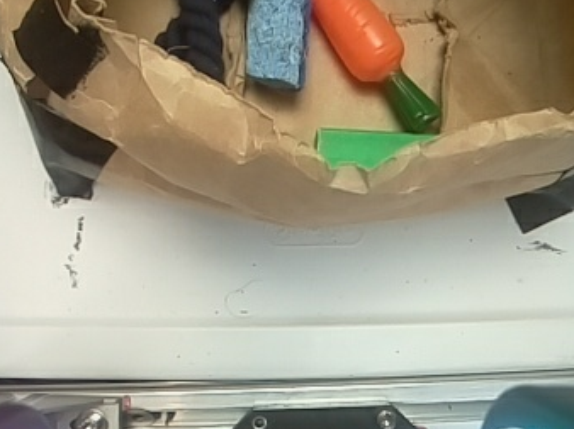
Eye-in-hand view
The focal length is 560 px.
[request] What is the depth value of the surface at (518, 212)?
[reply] 0.292 m
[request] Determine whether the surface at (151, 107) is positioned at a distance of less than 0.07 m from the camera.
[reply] nope
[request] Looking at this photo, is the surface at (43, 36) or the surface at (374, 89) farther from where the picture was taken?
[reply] the surface at (374, 89)
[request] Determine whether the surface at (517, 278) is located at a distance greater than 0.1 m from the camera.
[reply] yep
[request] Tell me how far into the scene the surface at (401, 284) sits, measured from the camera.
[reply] 0.285 m
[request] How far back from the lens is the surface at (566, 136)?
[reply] 0.185 m
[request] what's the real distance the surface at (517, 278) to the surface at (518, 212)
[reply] 0.034 m
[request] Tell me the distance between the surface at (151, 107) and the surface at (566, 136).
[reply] 0.132 m
